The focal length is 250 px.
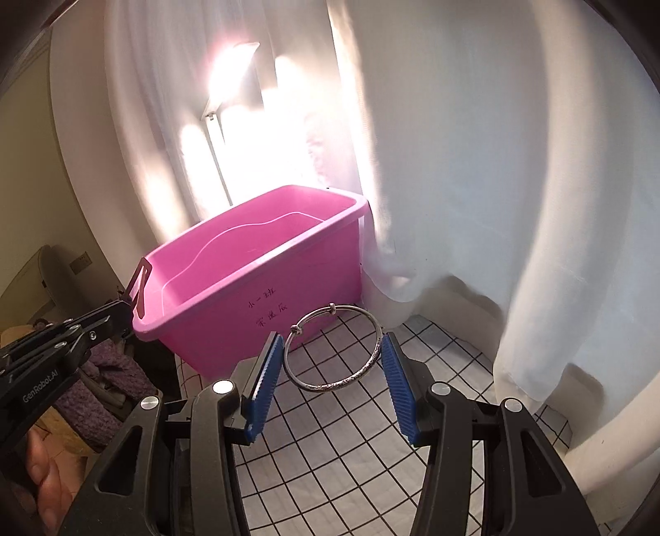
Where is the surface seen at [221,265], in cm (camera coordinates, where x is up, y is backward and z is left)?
(3.0, -48.0, 22.0)

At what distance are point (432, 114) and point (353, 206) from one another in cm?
16.5

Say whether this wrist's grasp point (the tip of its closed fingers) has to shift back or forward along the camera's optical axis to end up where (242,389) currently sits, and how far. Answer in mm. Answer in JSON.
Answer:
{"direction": "back", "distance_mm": 52}

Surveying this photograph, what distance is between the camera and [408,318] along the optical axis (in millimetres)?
407

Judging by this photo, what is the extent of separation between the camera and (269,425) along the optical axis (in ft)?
0.999

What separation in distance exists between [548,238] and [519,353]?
0.118 m

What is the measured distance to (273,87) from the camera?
40.7cm

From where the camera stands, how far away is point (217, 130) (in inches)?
19.84

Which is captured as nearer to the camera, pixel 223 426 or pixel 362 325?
pixel 223 426

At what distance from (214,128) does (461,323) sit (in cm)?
66.8

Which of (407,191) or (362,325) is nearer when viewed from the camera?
(407,191)

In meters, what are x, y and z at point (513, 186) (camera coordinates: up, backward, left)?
(0.094, -0.193, -0.182)

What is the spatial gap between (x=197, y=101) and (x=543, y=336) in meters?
0.752

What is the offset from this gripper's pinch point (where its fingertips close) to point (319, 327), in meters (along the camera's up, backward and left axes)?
(-0.040, -0.289, 0.020)

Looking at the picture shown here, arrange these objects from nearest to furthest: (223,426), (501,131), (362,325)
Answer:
(223,426), (501,131), (362,325)

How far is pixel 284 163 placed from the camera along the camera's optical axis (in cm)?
54.9

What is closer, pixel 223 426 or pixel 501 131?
pixel 223 426

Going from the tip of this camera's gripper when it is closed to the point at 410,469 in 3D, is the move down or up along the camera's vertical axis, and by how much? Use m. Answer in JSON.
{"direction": "down", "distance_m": 0.183}

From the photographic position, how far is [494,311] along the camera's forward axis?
0.929ft

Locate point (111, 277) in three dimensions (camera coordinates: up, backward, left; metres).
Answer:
(0.018, -1.088, 1.291)

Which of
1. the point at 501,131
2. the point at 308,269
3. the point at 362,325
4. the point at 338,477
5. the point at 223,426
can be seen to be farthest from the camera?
the point at 362,325

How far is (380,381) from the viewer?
330 mm

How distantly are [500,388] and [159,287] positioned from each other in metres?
0.550

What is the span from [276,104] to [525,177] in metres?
0.484

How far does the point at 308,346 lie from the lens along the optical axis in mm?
404

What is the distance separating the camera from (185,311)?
0.233m

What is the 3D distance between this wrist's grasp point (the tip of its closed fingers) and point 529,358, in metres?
0.194
